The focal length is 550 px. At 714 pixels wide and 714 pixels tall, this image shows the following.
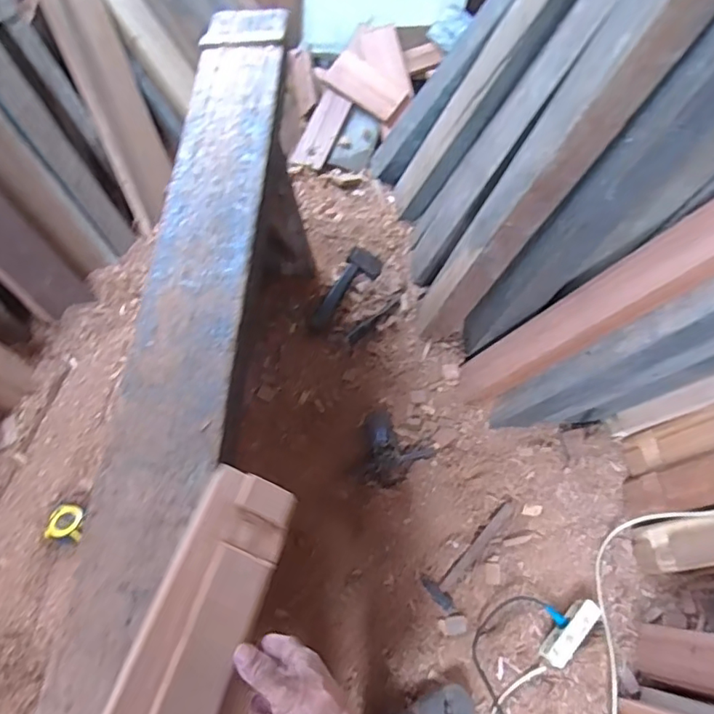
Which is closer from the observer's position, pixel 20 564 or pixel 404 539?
pixel 20 564

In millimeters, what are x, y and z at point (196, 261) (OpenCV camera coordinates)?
(-287, -171, 984)

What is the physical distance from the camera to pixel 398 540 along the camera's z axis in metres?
1.322

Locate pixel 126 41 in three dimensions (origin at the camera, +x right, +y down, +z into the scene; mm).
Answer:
(-644, -880, 1532)

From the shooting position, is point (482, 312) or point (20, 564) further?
point (482, 312)

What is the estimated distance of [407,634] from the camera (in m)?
1.227

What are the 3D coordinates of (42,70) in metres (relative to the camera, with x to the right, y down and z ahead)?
(-0.736, -0.672, 1.286)

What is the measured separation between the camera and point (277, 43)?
1.280 meters

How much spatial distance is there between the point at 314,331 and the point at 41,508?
2.631 feet

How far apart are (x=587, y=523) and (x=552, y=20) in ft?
3.729

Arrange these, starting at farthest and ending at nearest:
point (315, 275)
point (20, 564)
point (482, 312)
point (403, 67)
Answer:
point (403, 67)
point (315, 275)
point (482, 312)
point (20, 564)

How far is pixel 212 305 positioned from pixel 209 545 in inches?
17.39

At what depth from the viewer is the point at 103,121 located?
1506 mm

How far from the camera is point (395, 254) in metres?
1.710

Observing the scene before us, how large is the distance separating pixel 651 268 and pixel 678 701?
87.1 centimetres

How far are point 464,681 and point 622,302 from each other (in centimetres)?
87.0

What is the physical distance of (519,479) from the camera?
1359 mm

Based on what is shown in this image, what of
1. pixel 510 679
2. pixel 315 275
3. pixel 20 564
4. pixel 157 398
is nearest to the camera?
pixel 157 398

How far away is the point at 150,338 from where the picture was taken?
90.7 centimetres

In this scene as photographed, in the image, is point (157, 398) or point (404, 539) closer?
point (157, 398)

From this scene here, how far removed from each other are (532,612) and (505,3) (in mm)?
1385

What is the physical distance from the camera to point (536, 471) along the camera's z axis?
1.374 m

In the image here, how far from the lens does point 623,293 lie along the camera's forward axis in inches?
43.67
